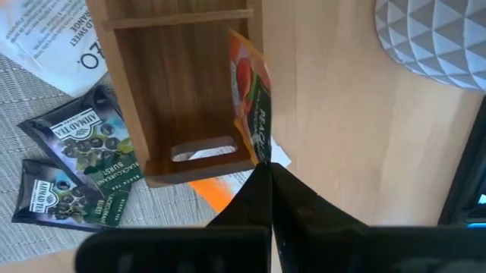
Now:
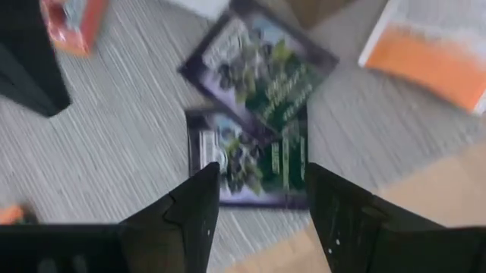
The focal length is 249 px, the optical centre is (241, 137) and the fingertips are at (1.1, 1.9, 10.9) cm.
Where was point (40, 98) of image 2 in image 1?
out of view
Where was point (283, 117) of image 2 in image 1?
[112, 187]
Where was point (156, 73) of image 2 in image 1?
out of view
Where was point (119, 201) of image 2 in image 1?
out of view
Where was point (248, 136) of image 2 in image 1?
[81, 191]
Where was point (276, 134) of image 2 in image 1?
[104, 195]
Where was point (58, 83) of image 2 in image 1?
out of view
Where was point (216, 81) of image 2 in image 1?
[61, 147]
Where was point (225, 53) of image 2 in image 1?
[75, 131]
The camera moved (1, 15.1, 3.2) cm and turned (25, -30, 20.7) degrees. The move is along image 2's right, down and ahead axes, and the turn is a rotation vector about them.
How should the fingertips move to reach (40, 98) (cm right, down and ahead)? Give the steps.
Same point in image 1: out of view, so can't triangulate
Depth by eye ~ 10.3 cm
Right of the camera = (x - centre x) * depth / focal length = (40 - 241) * 10.3 / 249 = -8.3 cm
Down from the camera = (y - centre y) * depth / focal length = (98 - 137) * 10.3 / 249 = -1.6 cm
From the fingertips = (right, down, depth) - fingertips = (-8.3, -1.6, 10.3) - (1.1, 1.9, 10.9) = (-9.4, -3.5, -0.6) cm
Would closing now pinch that exact spot? no
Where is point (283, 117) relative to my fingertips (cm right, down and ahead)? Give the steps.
Same point in image 1: (112, 187)
Lens distortion: small
Corrected for the turn = (112, 187) rotated by (-25, 30, -20.7) degrees = (290, 333)
Disparity in y = 333 - 117 = 216 px
Pixels from centre = 333 - 137 = 196 px
Depth = (focal length * move down - pixels from centre * move ahead) / disparity = (249 * 15.1 - 196 * 3.2) / 216 = (3759.9 - 627.2) / 216 = 3132.7 / 216 = 14.5 cm
Right of the camera = (x - centre x) * depth / focal length = (283 - 241) * 14.5 / 249 = 2.4 cm
Down from the camera = (y - centre y) * depth / focal length = (117 - 137) * 14.5 / 249 = -1.2 cm
From the fingertips = (right, down, depth) - fingertips = (2.4, -1.2, 14.5) - (1.1, 1.9, 10.9) = (1.3, -3.1, 3.6) cm
Would closing now pinch that exact spot? no
